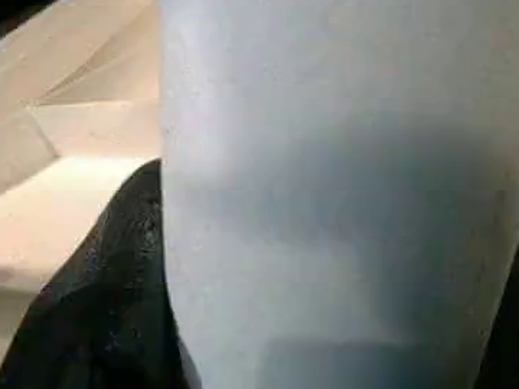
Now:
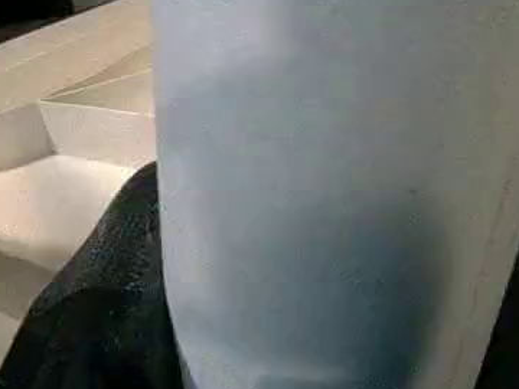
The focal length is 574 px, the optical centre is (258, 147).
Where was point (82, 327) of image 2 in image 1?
on the gripper
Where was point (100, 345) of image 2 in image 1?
on the gripper
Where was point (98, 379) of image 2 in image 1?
on the gripper
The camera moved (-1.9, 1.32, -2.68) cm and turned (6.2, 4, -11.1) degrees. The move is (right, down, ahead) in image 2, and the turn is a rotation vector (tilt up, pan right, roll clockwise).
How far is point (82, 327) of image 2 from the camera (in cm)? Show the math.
In image 1: it moves with the camera, so can't triangulate
Estimated depth ≈ 6.3 cm
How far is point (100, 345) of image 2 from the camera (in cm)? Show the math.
In image 1: it moves with the camera, so can't triangulate
Estimated depth ≈ 6.2 cm
